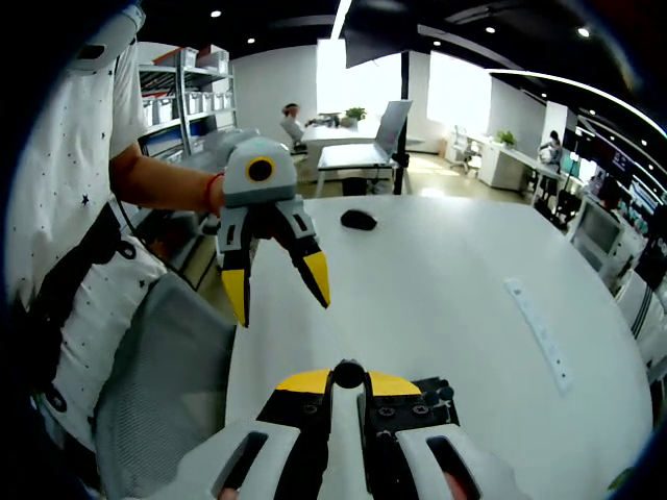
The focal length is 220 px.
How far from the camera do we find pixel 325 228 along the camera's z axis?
22.62 inches

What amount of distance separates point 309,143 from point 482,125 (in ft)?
14.238

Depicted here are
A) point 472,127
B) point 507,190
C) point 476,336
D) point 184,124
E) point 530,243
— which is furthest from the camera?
point 472,127

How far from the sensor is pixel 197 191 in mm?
263

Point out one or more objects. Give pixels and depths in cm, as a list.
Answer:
- stopper [349, 373]: 11.1 cm
- mouse [356, 219]: 57.1 cm

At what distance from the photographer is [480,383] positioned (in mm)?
266

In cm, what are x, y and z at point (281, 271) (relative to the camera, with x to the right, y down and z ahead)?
(-13.1, 1.0, 45.7)

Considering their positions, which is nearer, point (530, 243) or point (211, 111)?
point (530, 243)

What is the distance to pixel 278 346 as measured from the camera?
0.330 meters

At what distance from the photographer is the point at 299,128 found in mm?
2773

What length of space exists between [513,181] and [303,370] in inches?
173.37

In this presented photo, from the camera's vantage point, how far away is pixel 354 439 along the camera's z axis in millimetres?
224

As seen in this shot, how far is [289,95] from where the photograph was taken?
297.3 cm

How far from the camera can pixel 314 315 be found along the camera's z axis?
0.377 meters

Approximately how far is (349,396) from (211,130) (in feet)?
10.542

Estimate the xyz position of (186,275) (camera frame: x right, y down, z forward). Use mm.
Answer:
(-1248, 69, 1430)

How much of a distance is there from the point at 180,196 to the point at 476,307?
56.0 cm

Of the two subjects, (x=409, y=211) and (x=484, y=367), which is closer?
(x=484, y=367)
